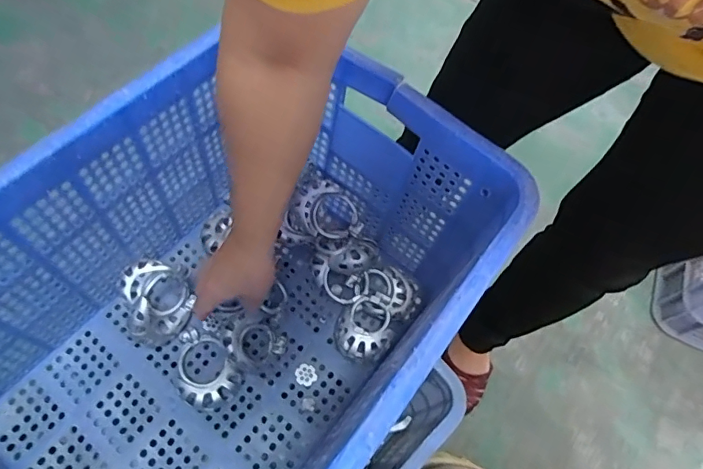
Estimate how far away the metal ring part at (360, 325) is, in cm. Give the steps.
Edges: (364, 297), (364, 360)
Physical span: about 8.0 cm
Span in pixels = 360 - 297 = 63 px
Focal length: about 460 px
Depth = focal length * physical span / span in pixels = 460 * 8.0 / 63 = 58.4 cm
